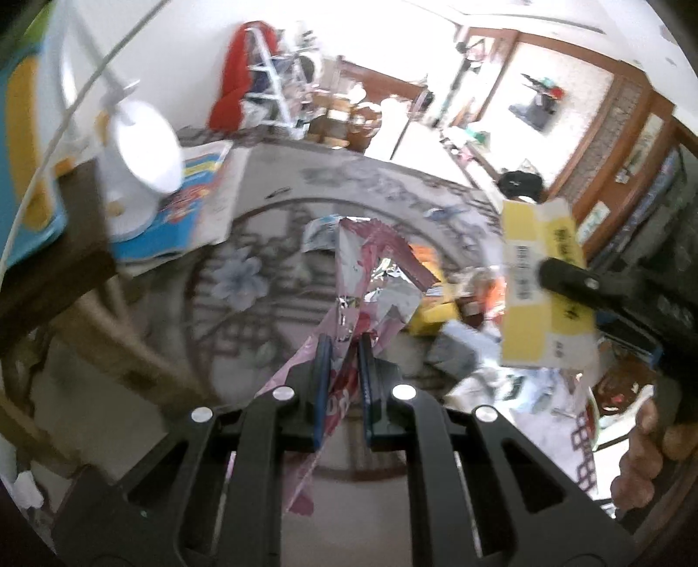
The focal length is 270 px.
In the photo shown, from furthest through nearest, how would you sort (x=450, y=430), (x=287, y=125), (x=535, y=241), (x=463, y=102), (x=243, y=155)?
(x=463, y=102) > (x=287, y=125) > (x=243, y=155) > (x=535, y=241) > (x=450, y=430)

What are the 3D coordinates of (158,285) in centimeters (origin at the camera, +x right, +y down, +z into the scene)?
(-23.1, 1.4, 27.0)

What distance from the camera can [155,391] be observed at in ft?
0.494

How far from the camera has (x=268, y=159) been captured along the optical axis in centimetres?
51.3

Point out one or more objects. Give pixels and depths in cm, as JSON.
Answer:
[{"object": "patterned rug", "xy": [279, 227], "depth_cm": 39.1}, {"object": "pink wrapper", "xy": [371, 270], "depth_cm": 12.1}]

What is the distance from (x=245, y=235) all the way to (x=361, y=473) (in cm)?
33.3

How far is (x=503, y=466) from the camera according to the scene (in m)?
0.042

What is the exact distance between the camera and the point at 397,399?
0.074 meters

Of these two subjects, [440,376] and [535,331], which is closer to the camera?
[535,331]

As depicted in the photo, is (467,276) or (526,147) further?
(526,147)

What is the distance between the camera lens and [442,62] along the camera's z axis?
3555 millimetres

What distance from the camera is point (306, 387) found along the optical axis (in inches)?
3.33

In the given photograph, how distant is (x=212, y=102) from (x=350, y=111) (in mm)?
595

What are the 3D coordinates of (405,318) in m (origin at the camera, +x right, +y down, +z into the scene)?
(0.030, 0.023, 0.135)

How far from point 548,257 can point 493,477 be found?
0.146 m

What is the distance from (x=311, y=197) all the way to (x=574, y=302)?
428 millimetres

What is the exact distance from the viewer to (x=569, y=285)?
0.111 m

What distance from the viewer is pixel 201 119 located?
67.5cm
